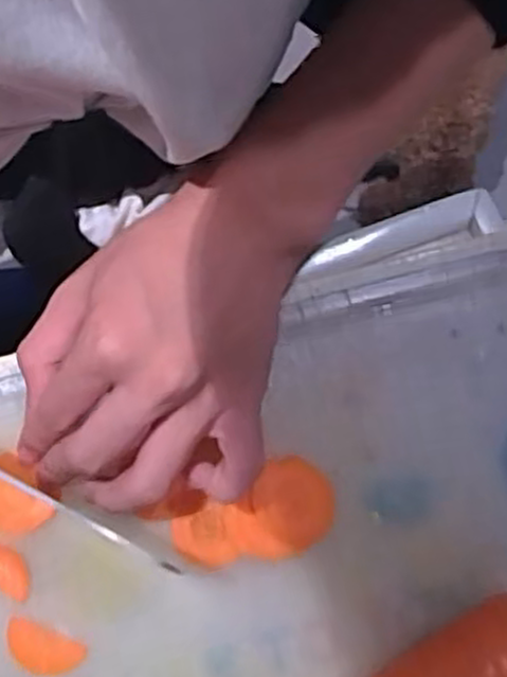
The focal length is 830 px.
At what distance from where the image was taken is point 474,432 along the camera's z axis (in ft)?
1.197

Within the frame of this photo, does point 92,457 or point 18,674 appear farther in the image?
point 18,674

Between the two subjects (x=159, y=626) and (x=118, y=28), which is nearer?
(x=118, y=28)

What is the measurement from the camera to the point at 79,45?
0.820 feet

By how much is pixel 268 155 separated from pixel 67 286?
96 millimetres

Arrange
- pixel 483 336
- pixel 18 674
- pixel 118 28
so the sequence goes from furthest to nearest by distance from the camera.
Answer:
pixel 483 336
pixel 18 674
pixel 118 28

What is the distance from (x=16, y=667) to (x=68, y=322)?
0.454ft

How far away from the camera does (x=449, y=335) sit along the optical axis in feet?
1.231

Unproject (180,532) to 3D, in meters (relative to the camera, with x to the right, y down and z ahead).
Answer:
(-0.030, 0.079, 0.344)

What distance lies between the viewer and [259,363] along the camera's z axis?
1.059 feet

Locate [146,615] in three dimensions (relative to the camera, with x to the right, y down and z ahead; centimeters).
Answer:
(-4.4, 11.2, 34.1)

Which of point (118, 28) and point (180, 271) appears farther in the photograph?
point (180, 271)

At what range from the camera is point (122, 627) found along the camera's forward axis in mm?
340

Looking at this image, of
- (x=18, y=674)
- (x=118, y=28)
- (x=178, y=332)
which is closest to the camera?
(x=118, y=28)

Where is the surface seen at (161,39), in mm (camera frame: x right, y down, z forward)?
(-27, -87, 238)

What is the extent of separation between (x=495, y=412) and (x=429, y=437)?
33 millimetres

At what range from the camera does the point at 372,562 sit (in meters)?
0.351

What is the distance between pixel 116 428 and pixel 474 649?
0.154 m

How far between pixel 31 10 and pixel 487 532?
269mm

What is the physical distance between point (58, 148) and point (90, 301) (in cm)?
6.2

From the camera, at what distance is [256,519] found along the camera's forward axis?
339 mm

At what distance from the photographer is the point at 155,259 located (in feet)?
0.984

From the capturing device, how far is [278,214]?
12.43 inches
